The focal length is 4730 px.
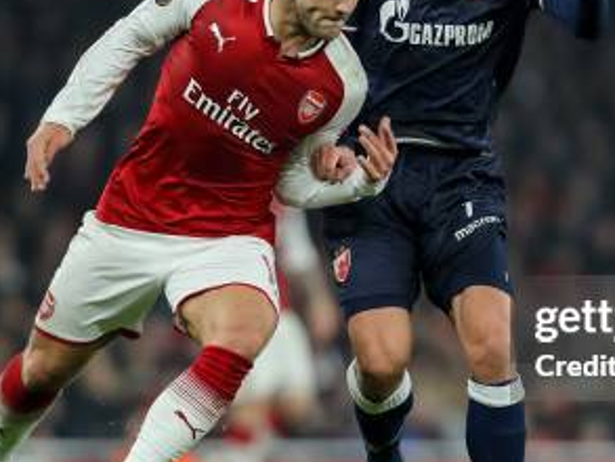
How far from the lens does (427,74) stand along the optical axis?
1601 cm

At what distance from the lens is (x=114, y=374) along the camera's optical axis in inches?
1367

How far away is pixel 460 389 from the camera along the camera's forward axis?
121ft

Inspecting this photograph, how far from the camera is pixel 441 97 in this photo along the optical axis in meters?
16.0

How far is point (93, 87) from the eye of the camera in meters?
15.1

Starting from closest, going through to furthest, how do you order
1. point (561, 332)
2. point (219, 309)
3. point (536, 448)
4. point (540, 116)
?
point (219, 309), point (561, 332), point (536, 448), point (540, 116)

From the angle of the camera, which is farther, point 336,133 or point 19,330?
point 19,330

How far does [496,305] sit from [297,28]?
115 cm

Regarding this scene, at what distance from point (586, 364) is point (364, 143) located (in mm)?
3833

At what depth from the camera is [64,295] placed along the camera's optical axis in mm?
15363

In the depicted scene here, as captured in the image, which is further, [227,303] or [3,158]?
[3,158]

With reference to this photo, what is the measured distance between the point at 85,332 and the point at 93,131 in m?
25.2

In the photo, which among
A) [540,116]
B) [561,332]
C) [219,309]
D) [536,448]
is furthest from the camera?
[540,116]

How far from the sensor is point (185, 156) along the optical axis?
15.3 m

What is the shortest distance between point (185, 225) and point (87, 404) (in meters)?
19.5

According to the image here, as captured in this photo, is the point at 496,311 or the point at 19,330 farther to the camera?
the point at 19,330

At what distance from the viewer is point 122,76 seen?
15.4 m

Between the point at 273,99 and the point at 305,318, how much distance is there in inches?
910

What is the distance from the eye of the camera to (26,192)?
132 ft

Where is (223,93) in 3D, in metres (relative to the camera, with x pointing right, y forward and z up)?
(-0.27, 15.08, 0.44)

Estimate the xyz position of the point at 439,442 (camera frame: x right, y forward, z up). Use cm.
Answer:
(99, 3525, -157)

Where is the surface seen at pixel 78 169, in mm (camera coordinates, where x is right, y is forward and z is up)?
(-1929, 39914, 522)

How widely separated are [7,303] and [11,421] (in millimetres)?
20539
